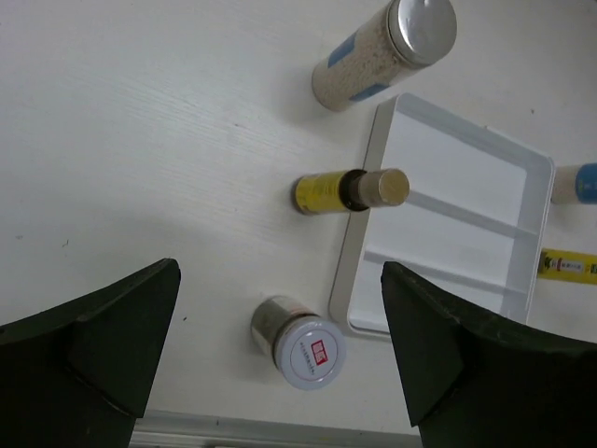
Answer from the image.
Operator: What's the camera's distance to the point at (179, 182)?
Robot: Roughly 352 mm from the viewpoint.
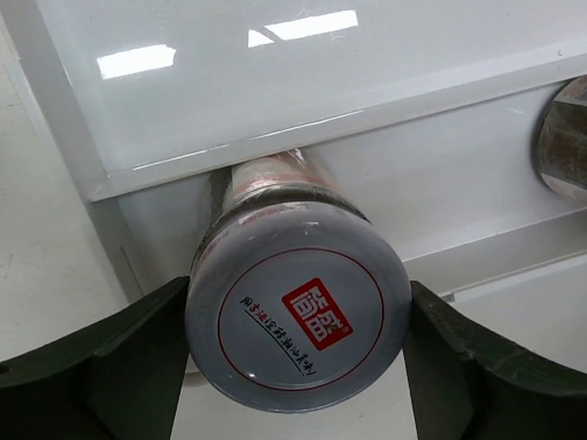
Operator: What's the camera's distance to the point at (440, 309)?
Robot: Roughly 113 mm from the viewpoint.
